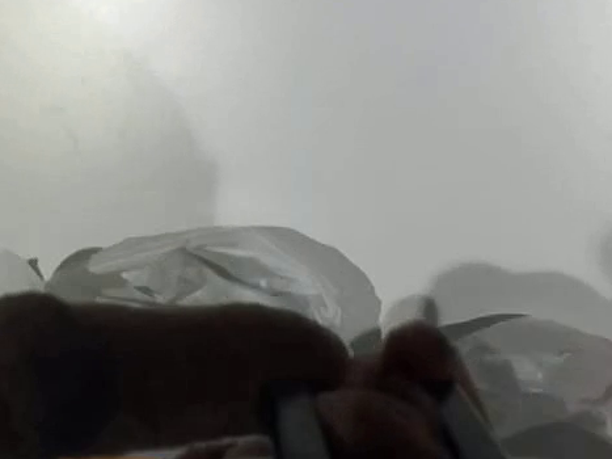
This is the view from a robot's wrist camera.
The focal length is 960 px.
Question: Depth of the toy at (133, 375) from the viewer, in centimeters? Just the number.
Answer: 16.3

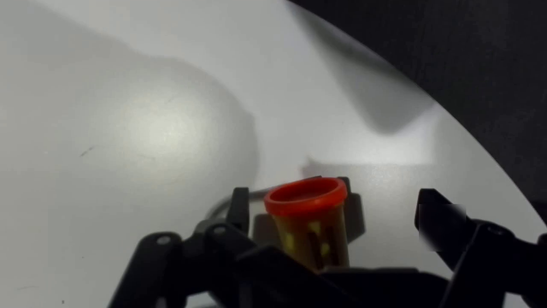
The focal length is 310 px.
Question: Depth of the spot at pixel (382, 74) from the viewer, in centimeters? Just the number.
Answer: 22.2

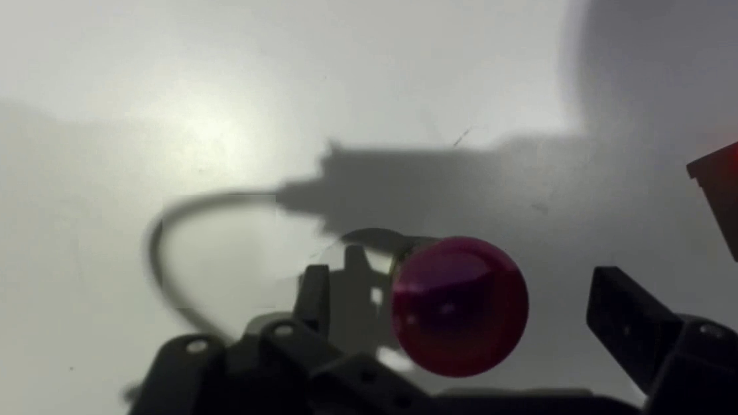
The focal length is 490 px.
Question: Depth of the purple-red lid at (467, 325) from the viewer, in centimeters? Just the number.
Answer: 18.3

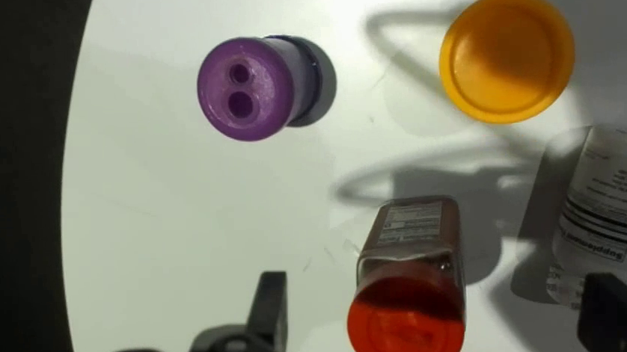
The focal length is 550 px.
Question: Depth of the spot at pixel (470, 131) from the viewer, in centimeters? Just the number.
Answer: 28.3

